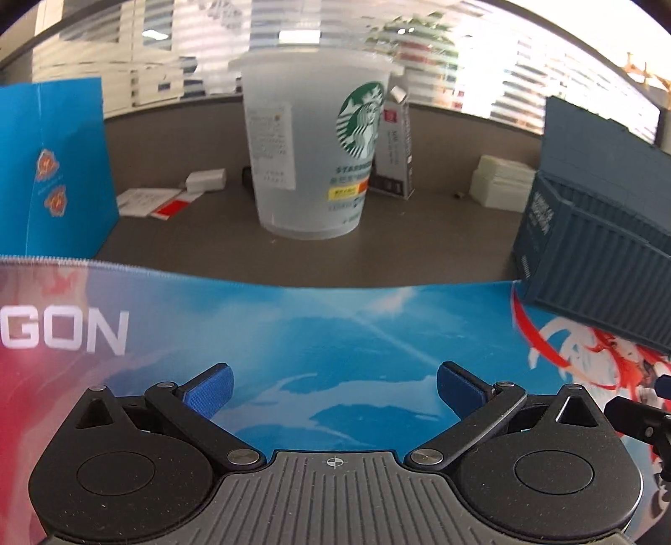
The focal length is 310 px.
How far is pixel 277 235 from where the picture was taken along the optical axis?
0.30 metres

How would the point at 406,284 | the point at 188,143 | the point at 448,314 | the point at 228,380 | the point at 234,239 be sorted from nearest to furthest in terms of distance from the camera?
the point at 228,380, the point at 448,314, the point at 406,284, the point at 234,239, the point at 188,143

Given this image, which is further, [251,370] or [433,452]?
[251,370]

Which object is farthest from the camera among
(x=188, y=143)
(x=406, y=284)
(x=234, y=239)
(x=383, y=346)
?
(x=188, y=143)

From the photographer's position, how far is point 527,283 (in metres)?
0.23

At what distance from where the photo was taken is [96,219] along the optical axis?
0.26 meters

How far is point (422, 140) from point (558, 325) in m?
0.33

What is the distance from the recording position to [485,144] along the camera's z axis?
0.42 m

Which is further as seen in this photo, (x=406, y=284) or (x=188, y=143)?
(x=188, y=143)

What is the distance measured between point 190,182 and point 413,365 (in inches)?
14.81

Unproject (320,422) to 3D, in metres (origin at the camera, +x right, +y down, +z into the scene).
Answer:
(-0.008, 0.066, 0.147)

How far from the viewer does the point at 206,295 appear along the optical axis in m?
0.20

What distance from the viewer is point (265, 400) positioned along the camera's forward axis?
0.508 ft

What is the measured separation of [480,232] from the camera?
0.35 m

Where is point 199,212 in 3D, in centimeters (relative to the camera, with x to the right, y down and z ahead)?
(-16.4, -9.3, 34.3)

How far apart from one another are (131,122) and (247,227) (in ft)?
0.95

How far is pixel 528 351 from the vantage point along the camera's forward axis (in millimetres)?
193

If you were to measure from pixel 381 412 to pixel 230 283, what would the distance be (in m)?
0.13

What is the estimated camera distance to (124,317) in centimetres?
16.7

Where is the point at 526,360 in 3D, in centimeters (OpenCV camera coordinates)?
(13.2, 4.9, 18.5)

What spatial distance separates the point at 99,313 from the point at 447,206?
0.42 meters

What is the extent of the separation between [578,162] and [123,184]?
0.63 meters

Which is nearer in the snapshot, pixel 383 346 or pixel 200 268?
pixel 383 346
